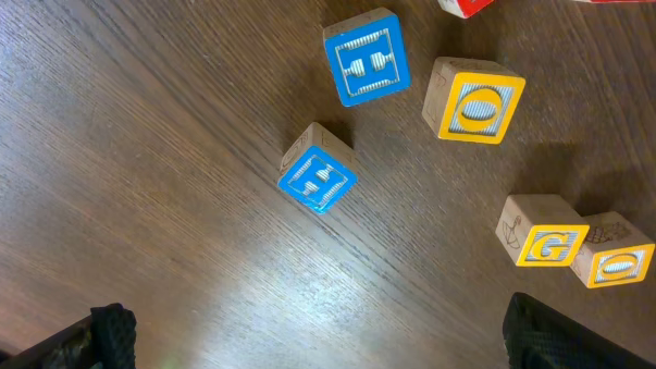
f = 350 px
If I stand where the camera is, which way do I move my hand to go from the yellow cube at pixel (614,259) to the blue block at pixel (319,180), left or right? Answer: Left
To separate the yellow cube at pixel (614,259) from the gripper, is it good advice to move the yellow cube at pixel (614,259) toward the camera image's right? Answer: Yes
